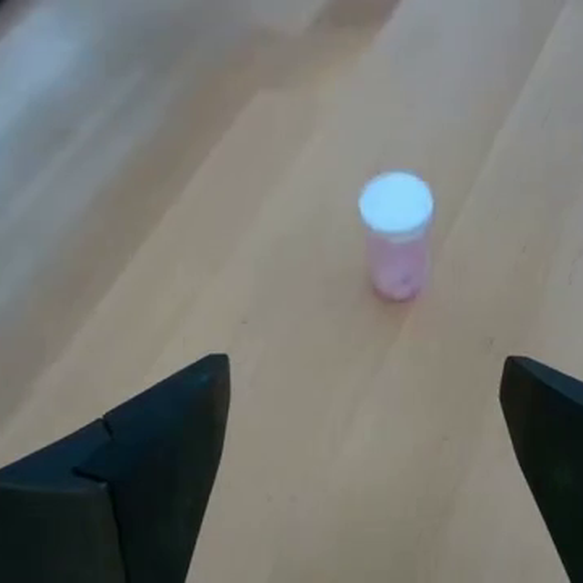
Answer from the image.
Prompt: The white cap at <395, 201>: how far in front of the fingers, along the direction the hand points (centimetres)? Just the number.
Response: 9.5

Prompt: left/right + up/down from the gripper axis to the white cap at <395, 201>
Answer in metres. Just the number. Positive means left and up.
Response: [-0.018, 0.023]

